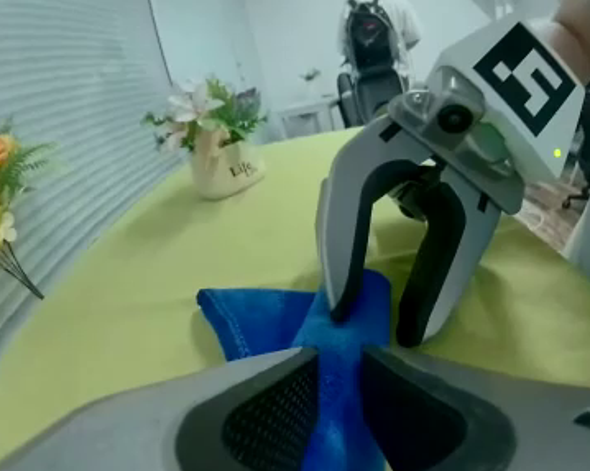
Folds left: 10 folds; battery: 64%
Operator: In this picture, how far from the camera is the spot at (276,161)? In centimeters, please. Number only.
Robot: 50.9
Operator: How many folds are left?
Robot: There are 10 folds left.
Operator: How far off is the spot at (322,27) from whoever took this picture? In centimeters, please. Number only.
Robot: 213.2
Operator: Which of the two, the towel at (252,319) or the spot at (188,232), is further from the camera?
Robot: spot at (188,232)
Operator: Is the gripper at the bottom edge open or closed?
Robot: It is partly open, with blue fabric between its jaws.
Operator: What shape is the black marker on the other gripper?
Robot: The black marker is square.
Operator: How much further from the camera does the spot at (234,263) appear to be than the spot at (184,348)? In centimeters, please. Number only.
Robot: 7.4
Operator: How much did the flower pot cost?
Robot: Can't tell from the photo.
